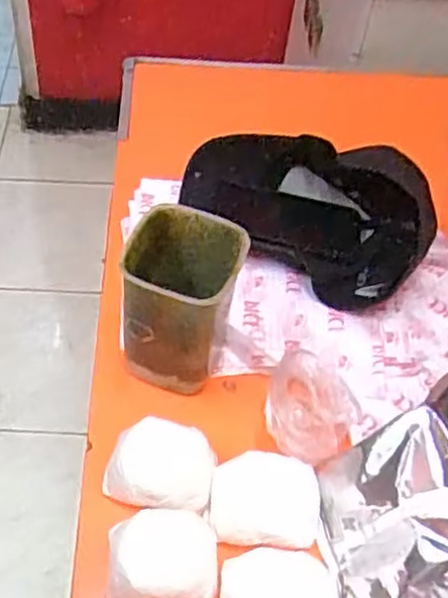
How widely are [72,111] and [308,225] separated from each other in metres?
1.657

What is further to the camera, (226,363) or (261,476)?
(226,363)

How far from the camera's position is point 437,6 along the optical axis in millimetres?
1311

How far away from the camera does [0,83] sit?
7.865 ft

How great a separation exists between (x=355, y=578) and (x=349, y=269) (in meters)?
0.354

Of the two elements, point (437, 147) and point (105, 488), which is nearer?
point (105, 488)

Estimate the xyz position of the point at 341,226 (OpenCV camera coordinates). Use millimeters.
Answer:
(132, -80, 848)

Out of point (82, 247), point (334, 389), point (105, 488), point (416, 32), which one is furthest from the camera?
point (82, 247)

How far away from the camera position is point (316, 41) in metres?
1.445

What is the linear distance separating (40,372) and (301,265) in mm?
985

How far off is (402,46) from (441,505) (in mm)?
1018

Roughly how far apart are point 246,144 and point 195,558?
1.631 feet

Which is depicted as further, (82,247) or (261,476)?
(82,247)

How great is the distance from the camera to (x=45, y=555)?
132.8 cm

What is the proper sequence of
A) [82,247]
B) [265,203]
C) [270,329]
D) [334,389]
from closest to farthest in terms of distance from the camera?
[334,389] < [270,329] < [265,203] < [82,247]

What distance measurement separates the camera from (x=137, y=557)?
0.528 metres

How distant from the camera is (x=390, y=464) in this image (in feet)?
1.896

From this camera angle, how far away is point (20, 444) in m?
1.501

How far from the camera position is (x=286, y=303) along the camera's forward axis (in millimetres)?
764

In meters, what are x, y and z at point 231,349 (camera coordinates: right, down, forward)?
(0.007, 0.050, 0.707)

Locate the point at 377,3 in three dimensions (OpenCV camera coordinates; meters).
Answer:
(0.255, -0.495, 1.294)

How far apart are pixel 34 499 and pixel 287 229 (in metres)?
0.880

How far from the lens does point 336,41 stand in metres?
1.361
